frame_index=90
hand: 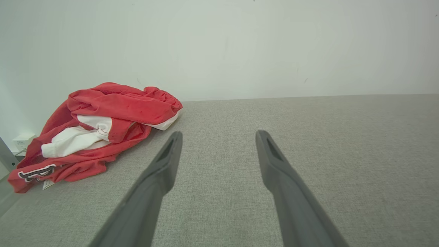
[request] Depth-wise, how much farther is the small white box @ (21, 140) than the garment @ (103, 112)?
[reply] Around 0.527 m
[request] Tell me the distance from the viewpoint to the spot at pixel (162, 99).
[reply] Around 0.374 m
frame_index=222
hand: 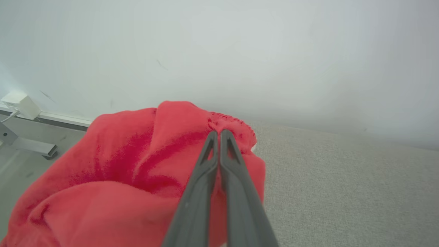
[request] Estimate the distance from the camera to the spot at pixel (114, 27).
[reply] Around 0.414 m
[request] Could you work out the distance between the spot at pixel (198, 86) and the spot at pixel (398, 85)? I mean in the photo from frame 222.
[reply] Around 0.460 m
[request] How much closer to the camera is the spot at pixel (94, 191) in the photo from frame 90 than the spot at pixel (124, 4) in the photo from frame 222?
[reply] 0.127 m
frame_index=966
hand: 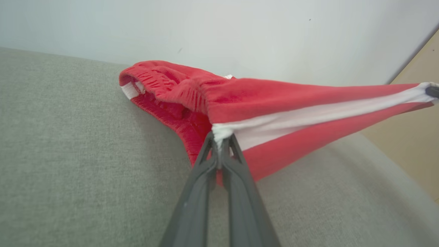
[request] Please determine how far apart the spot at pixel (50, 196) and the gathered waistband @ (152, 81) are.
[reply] Around 0.126 m
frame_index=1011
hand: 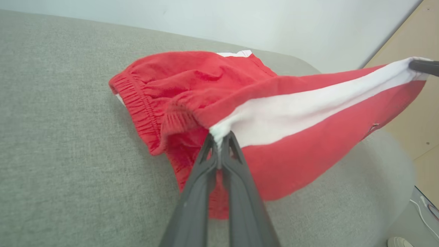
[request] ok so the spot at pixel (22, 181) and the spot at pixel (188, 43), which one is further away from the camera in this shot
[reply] The spot at pixel (188, 43)
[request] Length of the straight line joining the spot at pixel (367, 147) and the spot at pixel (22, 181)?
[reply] Around 0.524 m
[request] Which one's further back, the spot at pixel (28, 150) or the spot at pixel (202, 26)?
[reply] The spot at pixel (202, 26)
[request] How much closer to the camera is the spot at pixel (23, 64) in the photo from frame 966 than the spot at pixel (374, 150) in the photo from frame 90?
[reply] 0.060 m
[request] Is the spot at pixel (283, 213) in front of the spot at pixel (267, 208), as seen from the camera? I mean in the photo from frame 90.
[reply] Yes
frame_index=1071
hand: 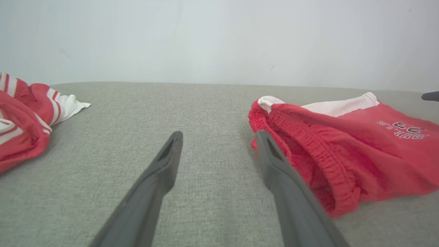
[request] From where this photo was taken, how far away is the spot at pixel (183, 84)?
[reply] Around 0.392 m
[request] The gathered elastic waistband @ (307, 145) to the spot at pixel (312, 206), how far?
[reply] Around 0.122 m
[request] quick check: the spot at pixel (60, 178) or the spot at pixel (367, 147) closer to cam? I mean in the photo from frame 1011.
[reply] The spot at pixel (60, 178)
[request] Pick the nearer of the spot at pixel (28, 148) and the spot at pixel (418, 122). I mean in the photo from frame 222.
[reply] The spot at pixel (418, 122)
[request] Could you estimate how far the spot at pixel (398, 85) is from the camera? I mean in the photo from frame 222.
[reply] Around 0.398 m
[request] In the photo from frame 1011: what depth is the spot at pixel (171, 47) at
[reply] Around 0.335 m
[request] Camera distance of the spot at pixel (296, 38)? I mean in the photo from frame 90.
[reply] Around 0.596 m
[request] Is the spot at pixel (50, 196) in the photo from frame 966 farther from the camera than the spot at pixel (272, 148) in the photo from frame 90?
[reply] Yes
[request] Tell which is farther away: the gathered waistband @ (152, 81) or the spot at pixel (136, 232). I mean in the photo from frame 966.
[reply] The gathered waistband @ (152, 81)
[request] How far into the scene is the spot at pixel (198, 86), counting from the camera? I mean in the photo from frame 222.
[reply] Around 0.486 m
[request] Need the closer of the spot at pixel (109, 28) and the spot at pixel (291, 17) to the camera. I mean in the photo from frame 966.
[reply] The spot at pixel (109, 28)
